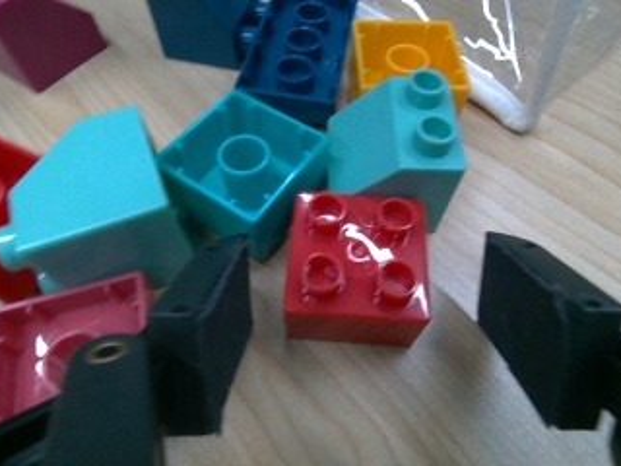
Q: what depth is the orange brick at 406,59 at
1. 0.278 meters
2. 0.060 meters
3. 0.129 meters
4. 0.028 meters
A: 3.
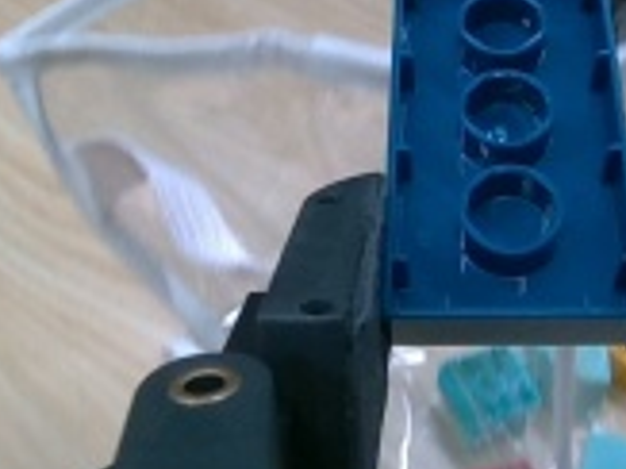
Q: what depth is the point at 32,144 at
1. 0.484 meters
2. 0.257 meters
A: 1.
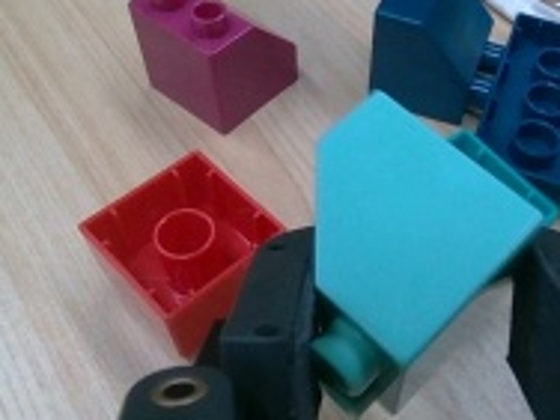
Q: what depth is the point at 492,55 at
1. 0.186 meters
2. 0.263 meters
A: 1.
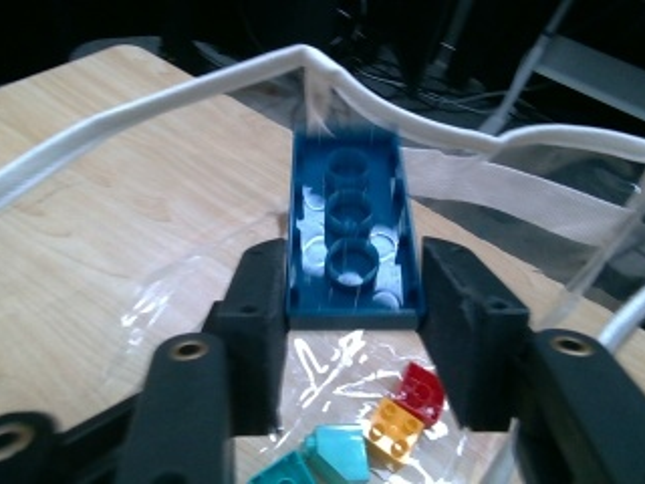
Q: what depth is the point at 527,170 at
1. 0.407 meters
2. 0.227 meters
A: 2.
